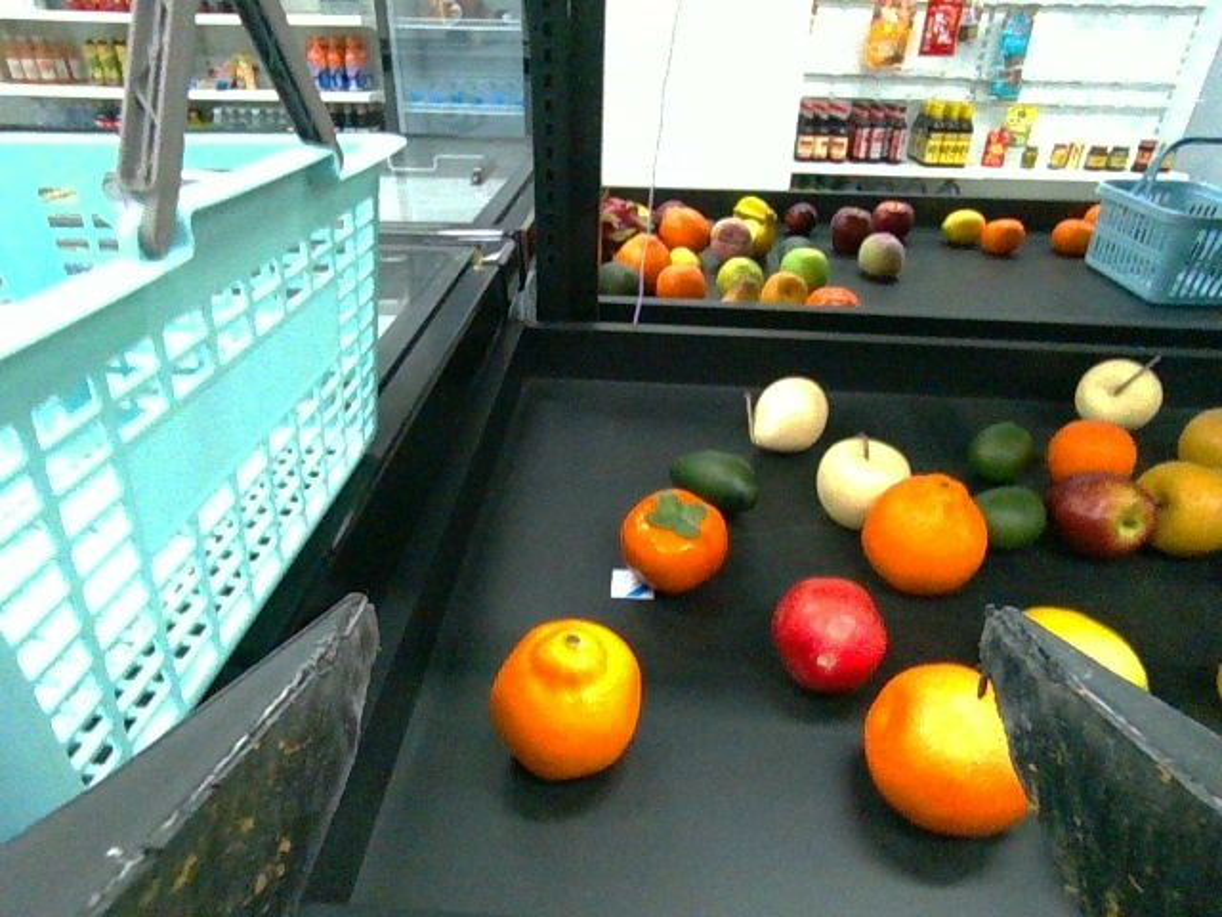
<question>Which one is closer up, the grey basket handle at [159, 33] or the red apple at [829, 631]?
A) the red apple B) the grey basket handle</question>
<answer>B) the grey basket handle</answer>
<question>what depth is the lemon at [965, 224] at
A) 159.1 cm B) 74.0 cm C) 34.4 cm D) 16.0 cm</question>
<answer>A) 159.1 cm</answer>
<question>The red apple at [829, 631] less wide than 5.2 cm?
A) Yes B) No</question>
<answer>B) No</answer>
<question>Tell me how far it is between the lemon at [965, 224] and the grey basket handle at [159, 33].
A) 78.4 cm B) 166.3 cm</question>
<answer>B) 166.3 cm</answer>
